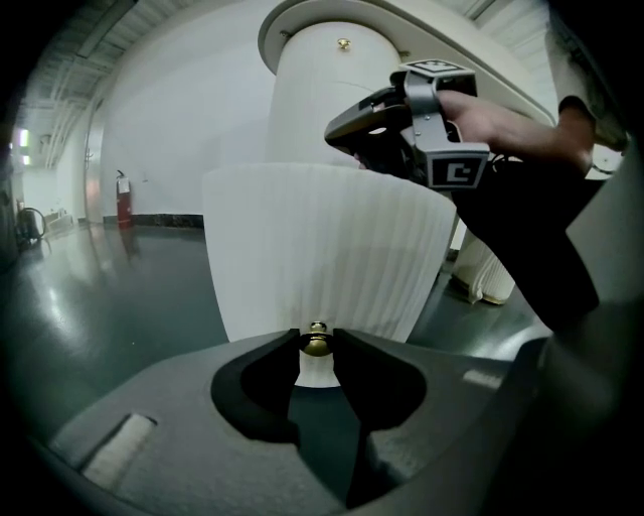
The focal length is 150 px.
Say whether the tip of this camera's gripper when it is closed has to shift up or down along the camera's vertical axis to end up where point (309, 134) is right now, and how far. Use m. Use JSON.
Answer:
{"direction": "up", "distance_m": 0.291}

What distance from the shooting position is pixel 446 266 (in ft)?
2.44

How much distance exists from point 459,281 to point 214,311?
836mm

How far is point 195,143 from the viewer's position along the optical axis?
0.65 meters

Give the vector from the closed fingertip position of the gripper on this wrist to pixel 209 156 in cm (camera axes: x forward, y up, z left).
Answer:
(57.9, 65.1, 66.2)

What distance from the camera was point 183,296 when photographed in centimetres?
30.2

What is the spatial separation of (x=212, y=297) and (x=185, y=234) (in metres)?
0.74

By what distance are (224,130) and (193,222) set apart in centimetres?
60.7

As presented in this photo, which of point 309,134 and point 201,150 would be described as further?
point 201,150

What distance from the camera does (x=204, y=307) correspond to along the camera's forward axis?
0.939 feet

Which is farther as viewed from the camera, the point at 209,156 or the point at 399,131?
the point at 209,156

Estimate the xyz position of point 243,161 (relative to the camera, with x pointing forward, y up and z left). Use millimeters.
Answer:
(705, 526, 423)

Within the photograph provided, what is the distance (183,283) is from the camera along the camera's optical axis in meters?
0.35

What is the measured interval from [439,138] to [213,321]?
423 millimetres

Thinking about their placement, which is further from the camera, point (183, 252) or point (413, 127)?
point (183, 252)

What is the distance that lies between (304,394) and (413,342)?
9.17 inches

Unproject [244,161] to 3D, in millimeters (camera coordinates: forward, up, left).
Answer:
(706, 526, 418)

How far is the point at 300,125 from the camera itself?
0.807 ft

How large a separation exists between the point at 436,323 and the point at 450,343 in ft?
0.22

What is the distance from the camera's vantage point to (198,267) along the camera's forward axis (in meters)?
0.44

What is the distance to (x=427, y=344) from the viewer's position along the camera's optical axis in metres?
0.25

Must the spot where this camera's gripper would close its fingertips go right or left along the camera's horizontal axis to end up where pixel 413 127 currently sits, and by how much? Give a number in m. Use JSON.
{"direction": "right", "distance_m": 0.080}

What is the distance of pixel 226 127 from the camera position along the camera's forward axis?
628mm

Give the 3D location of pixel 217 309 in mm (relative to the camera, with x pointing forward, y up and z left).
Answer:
(290, -116, 225)

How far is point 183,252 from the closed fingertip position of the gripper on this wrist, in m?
0.73

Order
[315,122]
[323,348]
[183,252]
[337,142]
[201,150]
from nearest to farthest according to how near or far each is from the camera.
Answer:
[323,348]
[337,142]
[315,122]
[183,252]
[201,150]

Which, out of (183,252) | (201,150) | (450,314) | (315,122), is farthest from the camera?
(201,150)
